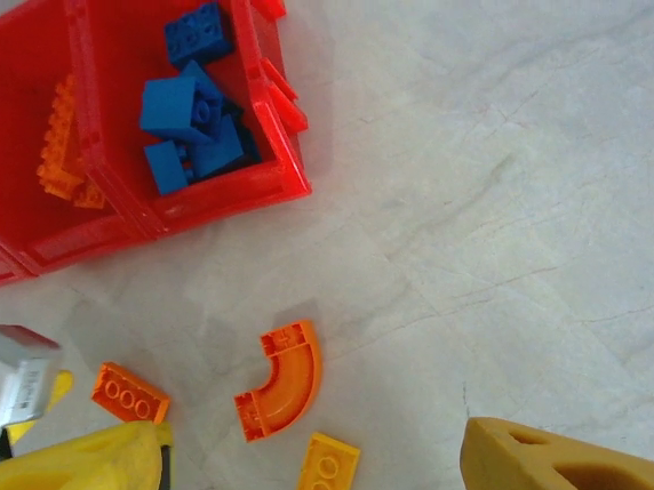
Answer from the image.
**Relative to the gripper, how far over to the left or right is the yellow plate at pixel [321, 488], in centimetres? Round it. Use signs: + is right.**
+1

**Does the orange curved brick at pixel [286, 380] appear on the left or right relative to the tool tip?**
left

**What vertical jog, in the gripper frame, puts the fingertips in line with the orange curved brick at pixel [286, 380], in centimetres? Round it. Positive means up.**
-12

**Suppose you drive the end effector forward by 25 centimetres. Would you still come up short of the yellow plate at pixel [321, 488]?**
No.

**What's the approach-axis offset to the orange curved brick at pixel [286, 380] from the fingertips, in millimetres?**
166

